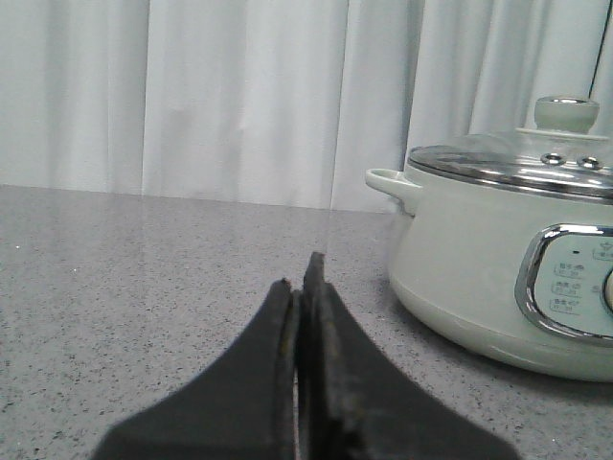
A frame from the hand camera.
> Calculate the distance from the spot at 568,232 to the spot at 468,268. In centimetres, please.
6.6 centimetres.
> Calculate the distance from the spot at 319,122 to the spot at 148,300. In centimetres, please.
44.2 centimetres.
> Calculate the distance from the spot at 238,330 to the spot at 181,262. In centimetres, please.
16.1 centimetres.
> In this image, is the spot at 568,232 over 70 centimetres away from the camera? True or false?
False.
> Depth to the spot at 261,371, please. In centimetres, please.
7.6 centimetres.
